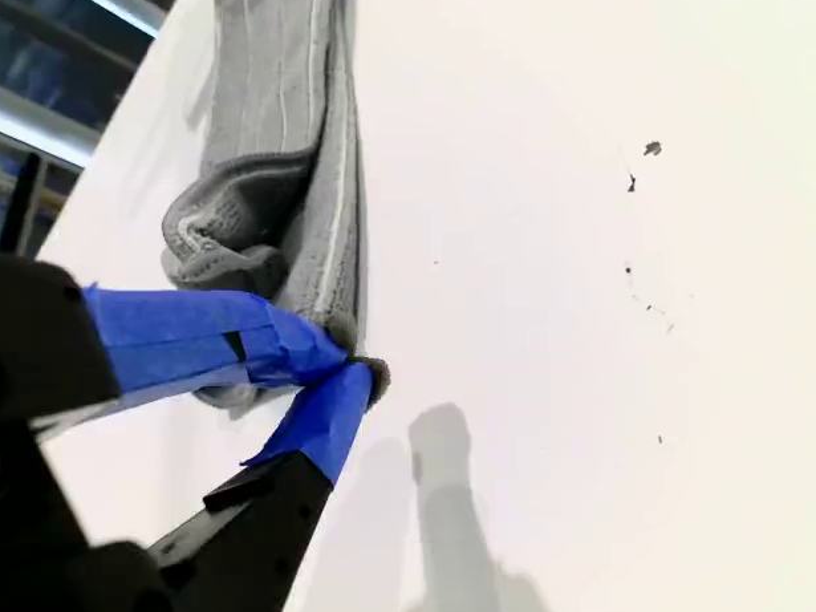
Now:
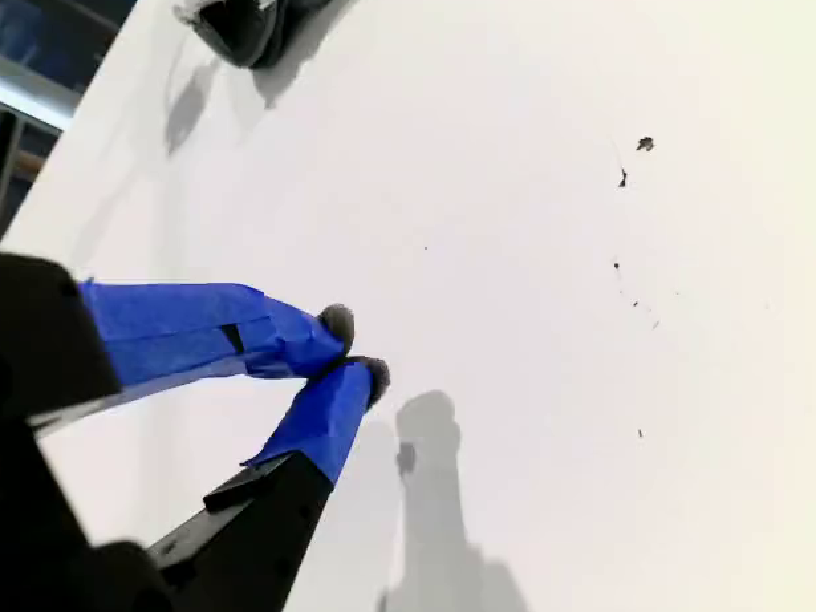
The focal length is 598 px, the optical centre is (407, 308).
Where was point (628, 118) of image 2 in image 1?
[632, 123]
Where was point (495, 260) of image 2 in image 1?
[505, 270]
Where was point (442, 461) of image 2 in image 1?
[457, 474]
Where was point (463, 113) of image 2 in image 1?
[470, 128]
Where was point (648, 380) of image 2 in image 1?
[663, 383]
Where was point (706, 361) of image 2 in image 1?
[722, 362]
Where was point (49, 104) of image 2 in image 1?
[71, 143]
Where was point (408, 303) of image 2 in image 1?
[419, 317]
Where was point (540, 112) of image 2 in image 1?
[545, 122]
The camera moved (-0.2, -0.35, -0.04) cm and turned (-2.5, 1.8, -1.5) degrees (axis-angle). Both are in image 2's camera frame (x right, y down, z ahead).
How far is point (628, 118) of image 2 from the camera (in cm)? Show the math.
In image 1: (632, 123)
Lens distortion: small
Without the rotation = (632, 123) rotated by (2.5, -1.8, 1.5) degrees = (619, 102)
Parallax in y = 102 - 118 = -16 px
Pixels from centre = 102 - 308 = -206 px
Depth = (focal length · move down - pixels from centre · move ahead) / parallax = (598 · (-0.35) - (-206) · (-0.04)) / (-16) = (-209.3 - 8.24) / (-16) = -217.54 / (-16) = 13.6 cm
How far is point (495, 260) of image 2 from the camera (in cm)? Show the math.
In image 1: (505, 270)
Lens distortion: small
Without the rotation = (505, 270) rotated by (2.5, -1.8, 1.5) degrees = (487, 246)
Parallax in y = 246 - 260 = -14 px
Pixels from centre = 246 - 308 = -62 px
Depth = (focal length · move down - pixels from centre · move ahead) / parallax = (598 · (-0.35) - (-62) · (-0.04)) / (-14) = (-209.3 - 2.48) / (-14) = -211.78 / (-14) = 15.1 cm
